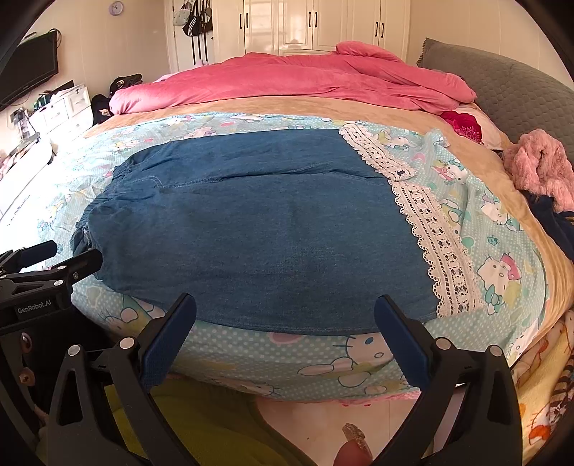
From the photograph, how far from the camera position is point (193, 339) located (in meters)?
0.172

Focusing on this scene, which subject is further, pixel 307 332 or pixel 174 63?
pixel 174 63

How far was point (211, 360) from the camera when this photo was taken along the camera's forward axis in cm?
18.0

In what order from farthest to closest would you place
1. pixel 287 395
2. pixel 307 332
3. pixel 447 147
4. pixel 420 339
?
1. pixel 447 147
2. pixel 287 395
3. pixel 307 332
4. pixel 420 339

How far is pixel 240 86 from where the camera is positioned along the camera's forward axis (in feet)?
2.236

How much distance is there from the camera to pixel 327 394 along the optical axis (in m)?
0.196

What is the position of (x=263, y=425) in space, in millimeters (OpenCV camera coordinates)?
(-40, 353, 297)

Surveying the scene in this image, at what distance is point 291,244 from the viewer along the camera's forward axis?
209 mm

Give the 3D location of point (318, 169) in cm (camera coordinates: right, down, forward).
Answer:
(4.7, -9.3, 29.1)

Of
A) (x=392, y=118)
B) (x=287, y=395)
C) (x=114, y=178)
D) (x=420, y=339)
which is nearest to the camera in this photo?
(x=420, y=339)

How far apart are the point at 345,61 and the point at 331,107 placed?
0.551m

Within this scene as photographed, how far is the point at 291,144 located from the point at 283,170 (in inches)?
4.10

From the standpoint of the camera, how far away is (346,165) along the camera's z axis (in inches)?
11.99

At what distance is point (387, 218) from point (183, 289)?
22.9cm

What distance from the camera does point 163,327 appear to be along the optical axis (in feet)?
0.238

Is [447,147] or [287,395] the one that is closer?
[287,395]

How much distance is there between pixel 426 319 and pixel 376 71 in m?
1.124

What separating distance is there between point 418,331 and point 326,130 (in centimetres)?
44.5

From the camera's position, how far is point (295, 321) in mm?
169

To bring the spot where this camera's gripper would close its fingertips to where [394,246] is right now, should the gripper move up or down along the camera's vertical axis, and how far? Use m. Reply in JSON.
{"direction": "up", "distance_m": 0.026}

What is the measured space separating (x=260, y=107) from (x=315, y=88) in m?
0.289

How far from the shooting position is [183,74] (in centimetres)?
76.0

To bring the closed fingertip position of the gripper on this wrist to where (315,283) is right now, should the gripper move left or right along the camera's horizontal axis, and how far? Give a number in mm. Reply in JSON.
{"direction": "right", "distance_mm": 25}

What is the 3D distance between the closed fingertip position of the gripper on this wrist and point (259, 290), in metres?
0.058

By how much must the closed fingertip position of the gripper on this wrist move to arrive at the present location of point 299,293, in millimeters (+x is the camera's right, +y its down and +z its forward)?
(11, 11, 52)

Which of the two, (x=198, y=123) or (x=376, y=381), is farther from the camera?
(x=198, y=123)

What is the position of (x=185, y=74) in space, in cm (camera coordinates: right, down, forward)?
(-47.2, -77.5, 75.8)
